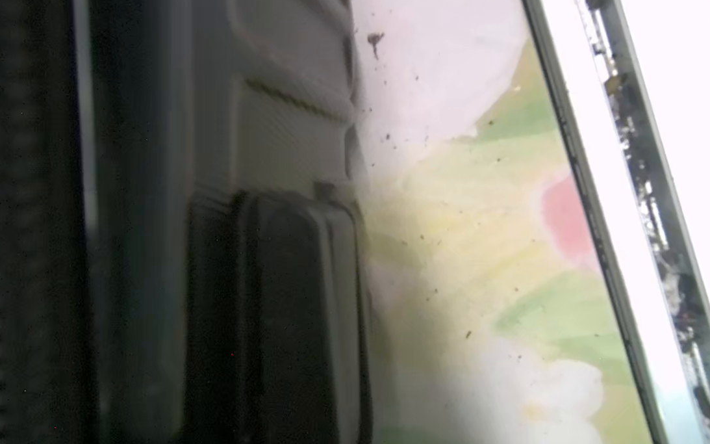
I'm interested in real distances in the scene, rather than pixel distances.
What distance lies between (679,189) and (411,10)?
0.299 ft

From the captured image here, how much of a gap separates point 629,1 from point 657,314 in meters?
0.08

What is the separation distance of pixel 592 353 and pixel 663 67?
0.08 metres

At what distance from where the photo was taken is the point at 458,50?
0.13m

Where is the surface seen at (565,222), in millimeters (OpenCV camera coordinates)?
(62, 0, 125)

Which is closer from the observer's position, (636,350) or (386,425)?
(636,350)

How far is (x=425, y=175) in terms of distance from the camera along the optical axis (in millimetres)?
139

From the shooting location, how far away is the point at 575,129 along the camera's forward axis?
12.3cm

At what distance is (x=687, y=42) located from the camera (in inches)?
4.40

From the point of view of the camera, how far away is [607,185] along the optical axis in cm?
12.1

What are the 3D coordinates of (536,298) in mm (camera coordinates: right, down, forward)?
(55, 22, 129)

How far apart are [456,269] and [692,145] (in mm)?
71

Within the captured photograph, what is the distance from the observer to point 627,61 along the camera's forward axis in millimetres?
117

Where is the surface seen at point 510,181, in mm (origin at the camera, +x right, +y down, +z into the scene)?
(47, -11, 130)

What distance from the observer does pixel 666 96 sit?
0.375ft

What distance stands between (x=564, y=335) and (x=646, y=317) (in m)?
0.02

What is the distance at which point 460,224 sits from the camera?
136mm

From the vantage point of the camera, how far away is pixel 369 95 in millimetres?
144

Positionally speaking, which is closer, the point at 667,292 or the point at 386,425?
the point at 667,292
